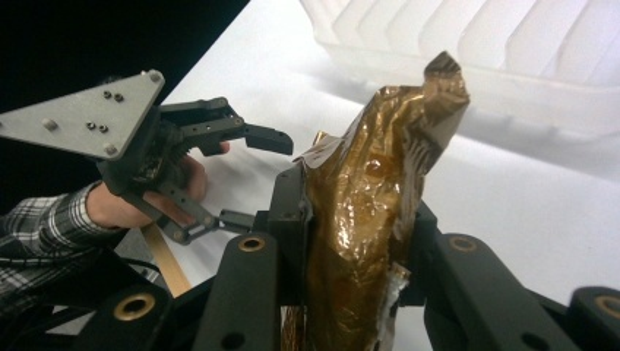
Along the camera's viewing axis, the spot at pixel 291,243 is eight centimetres out.
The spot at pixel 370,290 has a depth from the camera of seven centimetres.
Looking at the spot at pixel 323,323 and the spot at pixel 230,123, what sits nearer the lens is the spot at pixel 323,323.
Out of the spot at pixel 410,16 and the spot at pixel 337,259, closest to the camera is the spot at pixel 337,259.
